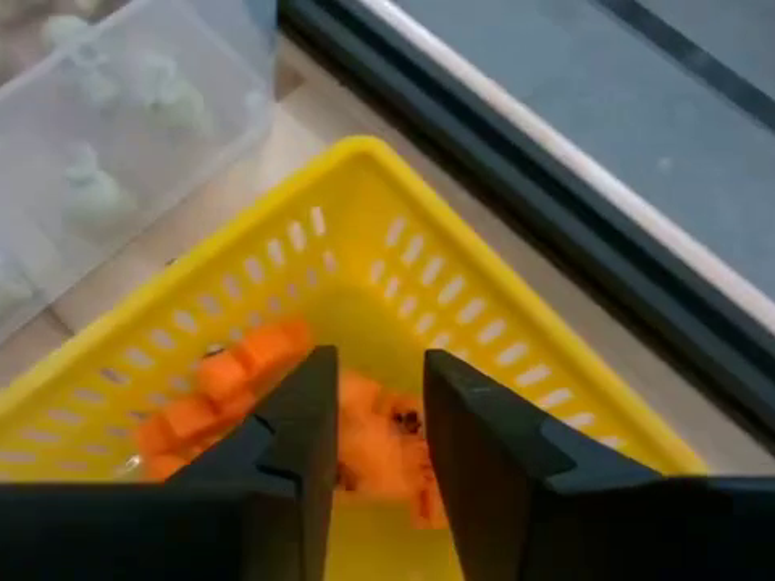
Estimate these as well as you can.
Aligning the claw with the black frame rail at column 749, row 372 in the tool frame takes 108 mm right and 20 mm down.
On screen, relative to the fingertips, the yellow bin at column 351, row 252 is higher.
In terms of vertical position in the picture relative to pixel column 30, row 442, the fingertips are further up.
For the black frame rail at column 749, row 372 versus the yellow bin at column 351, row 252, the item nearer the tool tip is the yellow bin.
